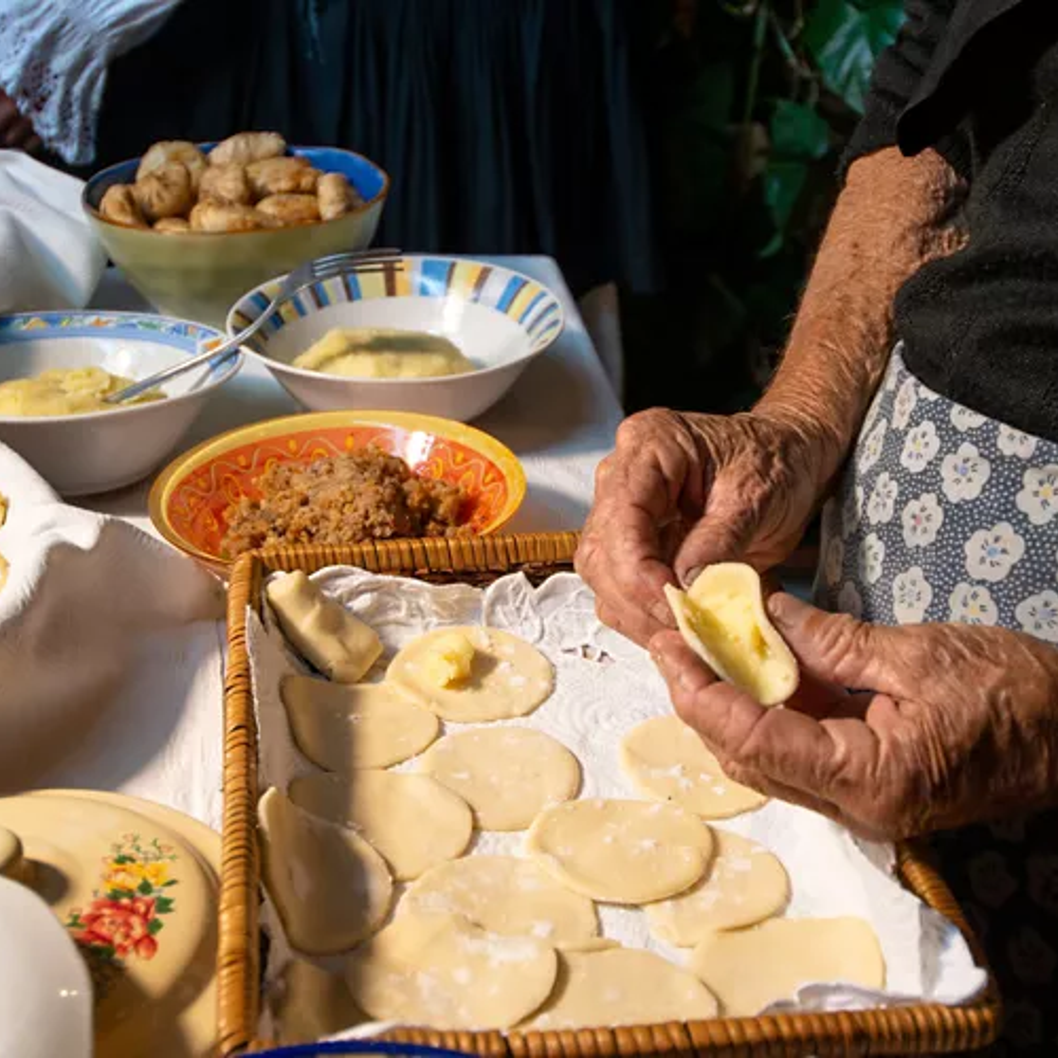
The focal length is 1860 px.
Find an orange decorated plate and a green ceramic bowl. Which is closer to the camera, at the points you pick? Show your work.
Orange decorated plate: at (314, 441), depth ≈ 111.4 cm
Green ceramic bowl: at (231, 252), depth ≈ 126.1 cm
Comparison: 111.4 < 126.1
Closer to the camera: orange decorated plate
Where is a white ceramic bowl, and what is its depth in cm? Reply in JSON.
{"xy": [64, 348], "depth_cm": 120.7}
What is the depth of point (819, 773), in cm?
76.9
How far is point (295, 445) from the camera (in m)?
1.106
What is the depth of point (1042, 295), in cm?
86.2
